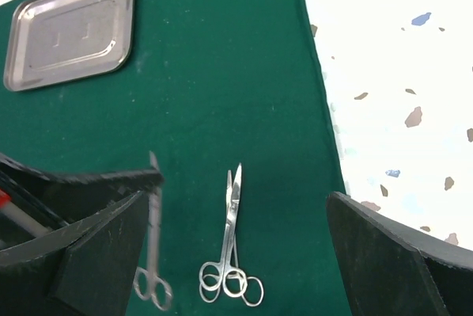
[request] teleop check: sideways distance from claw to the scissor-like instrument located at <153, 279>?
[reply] left by 97 millimeters
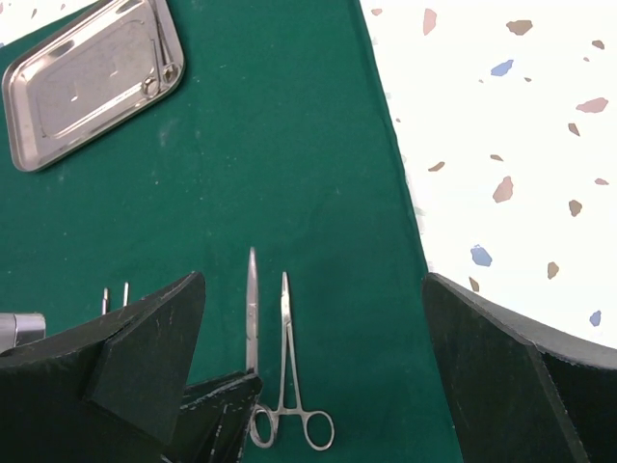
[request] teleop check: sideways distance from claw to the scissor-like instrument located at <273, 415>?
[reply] left by 34 millimeters
